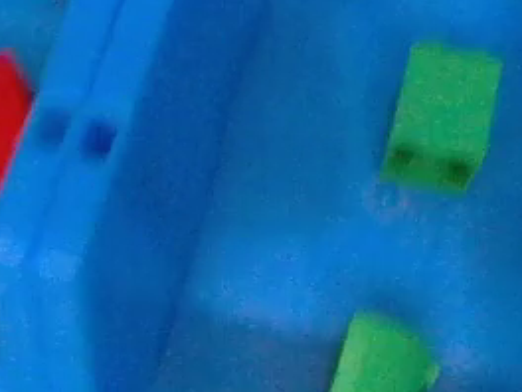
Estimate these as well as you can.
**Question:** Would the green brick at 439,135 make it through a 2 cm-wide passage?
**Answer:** No.

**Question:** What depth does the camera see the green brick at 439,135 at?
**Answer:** 255 mm.

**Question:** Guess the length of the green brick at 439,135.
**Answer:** 48 mm.

